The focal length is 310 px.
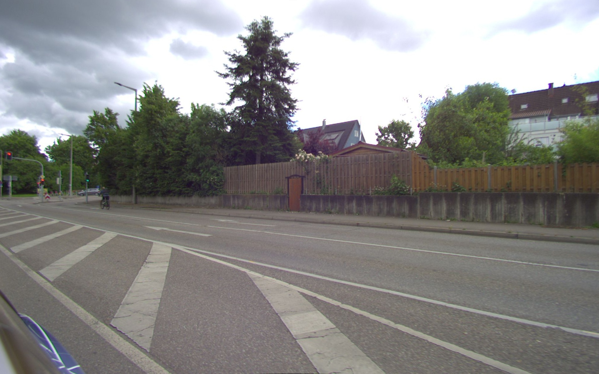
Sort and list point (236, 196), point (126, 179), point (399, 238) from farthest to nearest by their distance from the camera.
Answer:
point (126, 179) → point (236, 196) → point (399, 238)

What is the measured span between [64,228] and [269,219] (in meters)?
8.63

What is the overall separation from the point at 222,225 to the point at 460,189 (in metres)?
9.69

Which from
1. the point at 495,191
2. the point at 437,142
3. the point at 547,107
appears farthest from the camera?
the point at 547,107

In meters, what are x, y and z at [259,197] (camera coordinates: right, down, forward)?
(-2.16, 0.69, 19.02)

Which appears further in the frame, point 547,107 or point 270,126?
point 547,107

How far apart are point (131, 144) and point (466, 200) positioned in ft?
89.3

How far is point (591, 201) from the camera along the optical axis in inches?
373

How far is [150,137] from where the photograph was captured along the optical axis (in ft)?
88.4

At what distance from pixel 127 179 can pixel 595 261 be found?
35057 millimetres

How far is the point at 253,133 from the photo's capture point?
20373 mm

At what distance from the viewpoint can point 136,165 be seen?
28351mm

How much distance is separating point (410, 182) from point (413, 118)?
6.86 m

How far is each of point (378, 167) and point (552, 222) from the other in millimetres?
6414

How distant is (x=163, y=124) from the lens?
2612 cm

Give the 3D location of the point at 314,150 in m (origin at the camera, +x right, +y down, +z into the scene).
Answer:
(1.75, -3.16, 28.67)

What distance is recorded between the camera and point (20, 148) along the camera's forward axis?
258ft

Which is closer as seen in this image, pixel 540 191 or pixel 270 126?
pixel 540 191

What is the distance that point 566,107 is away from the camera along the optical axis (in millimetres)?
35378

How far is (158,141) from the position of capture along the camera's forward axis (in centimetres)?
2486

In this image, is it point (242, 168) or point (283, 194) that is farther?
point (242, 168)

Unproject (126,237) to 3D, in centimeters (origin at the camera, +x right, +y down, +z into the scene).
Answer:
(-549, 164, 1014)

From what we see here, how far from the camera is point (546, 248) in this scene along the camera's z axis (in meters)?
6.99
